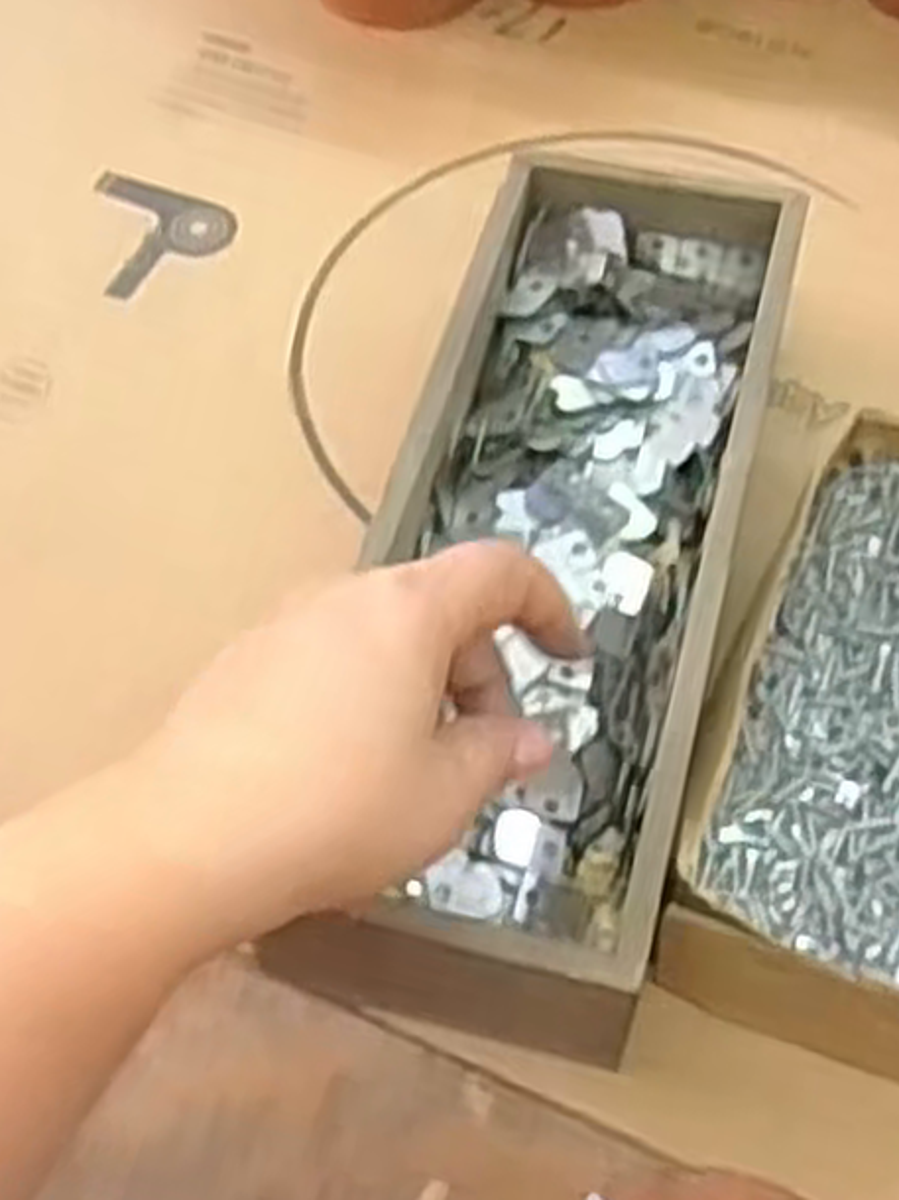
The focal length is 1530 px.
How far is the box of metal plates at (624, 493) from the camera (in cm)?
45.8
